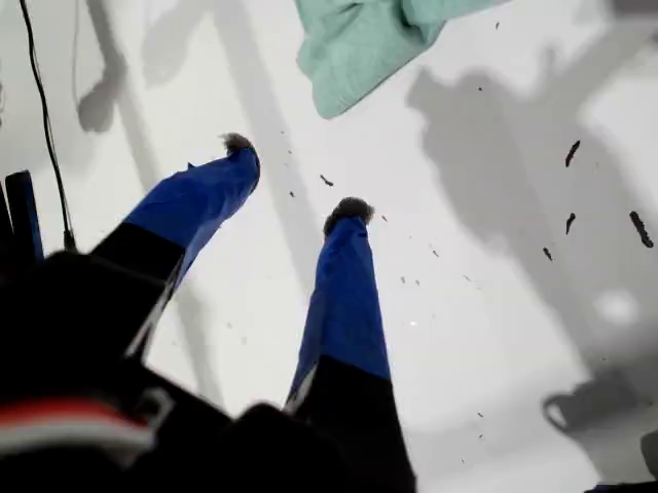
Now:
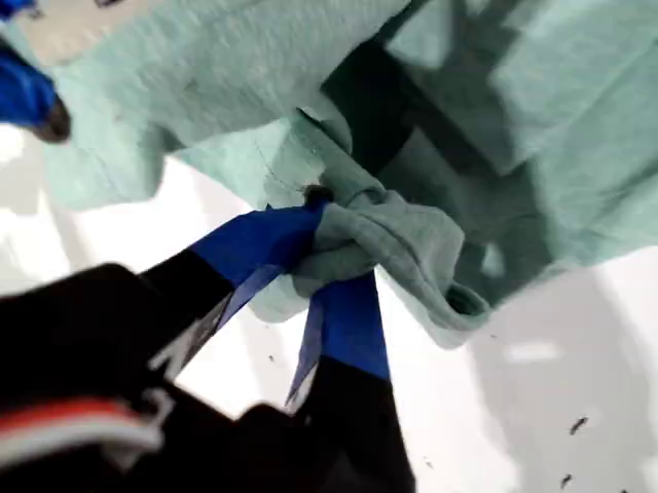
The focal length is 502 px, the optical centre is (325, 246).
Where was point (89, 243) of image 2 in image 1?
[157, 110]
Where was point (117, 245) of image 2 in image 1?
[179, 103]
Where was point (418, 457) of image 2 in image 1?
[462, 262]
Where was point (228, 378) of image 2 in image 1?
[274, 225]
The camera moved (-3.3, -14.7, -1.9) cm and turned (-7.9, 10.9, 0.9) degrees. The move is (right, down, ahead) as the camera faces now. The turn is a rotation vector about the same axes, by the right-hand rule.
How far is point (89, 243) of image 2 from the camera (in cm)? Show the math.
Match in image 1: (157, 110)
Lens distortion: small
Corrected for the turn = (157, 110) rotated by (7.9, -10.9, -0.9) degrees = (26, 19)
Disparity in y = 19 - 243 = -224 px
Pixels from centre = 19 - 246 = -227 px
Depth = (focal length * move down - pixels from centre * move ahead) / disparity = (502 * (-14.7) - (-227) * (-1.9)) / (-224) = (-7379.4 - 431.3) / (-224) = -7810.7 / (-224) = 34.9 cm
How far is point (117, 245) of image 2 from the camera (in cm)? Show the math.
Match in image 1: (179, 103)
Lens distortion: small
Corrected for the turn = (179, 103) rotated by (7.9, -10.9, -0.9) degrees = (53, 12)
Disparity in y = 12 - 245 = -233 px
Pixels from centre = 12 - 246 = -234 px
Depth = (focal length * move down - pixels from centre * move ahead) / disparity = (502 * (-14.7) - (-234) * (-1.9)) / (-233) = (-7379.4 - 444.6) / (-233) = -7824 / (-233) = 33.6 cm
